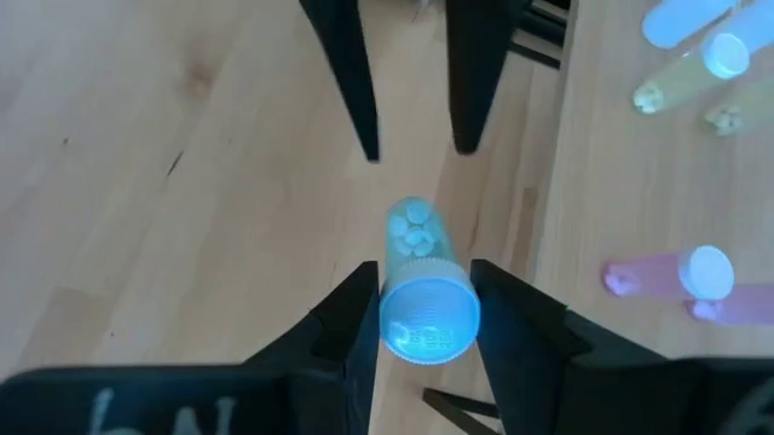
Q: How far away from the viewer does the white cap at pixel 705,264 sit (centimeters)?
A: around 19.5 cm
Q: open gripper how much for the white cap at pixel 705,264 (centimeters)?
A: around 2.6 cm
